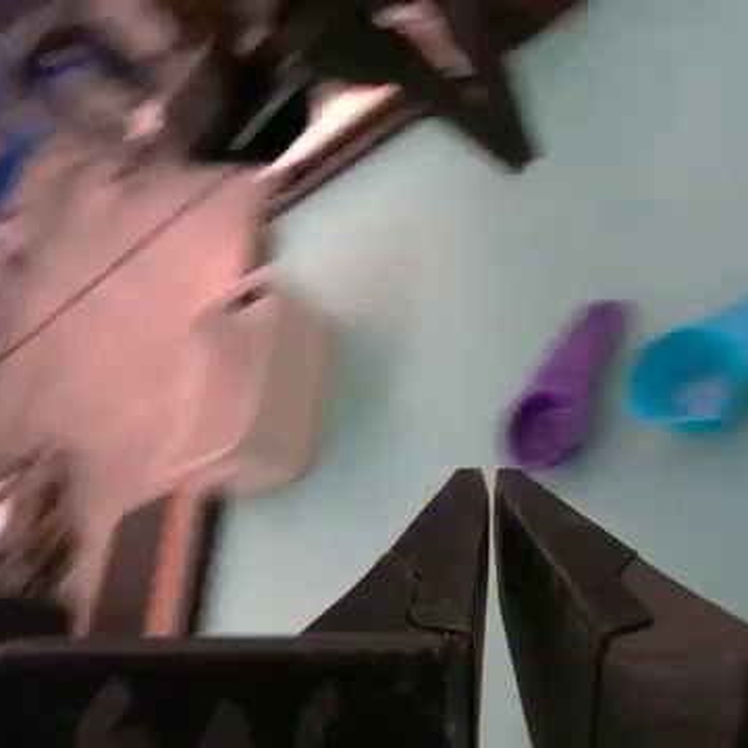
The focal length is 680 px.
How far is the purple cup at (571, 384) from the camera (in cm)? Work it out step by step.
Real span ~ 4.4 cm
Endpoints: (534, 372), (599, 393)
Span in pixels = sqrt((599 - 534)**2 + (393 - 372)**2) = 68 px
Distance from the camera = focal length * real span / span in pixels = 680 * 4.4 / 68 = 44.0 cm
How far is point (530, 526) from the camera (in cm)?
8.2
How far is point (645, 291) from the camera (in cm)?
44.3
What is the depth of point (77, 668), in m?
0.04
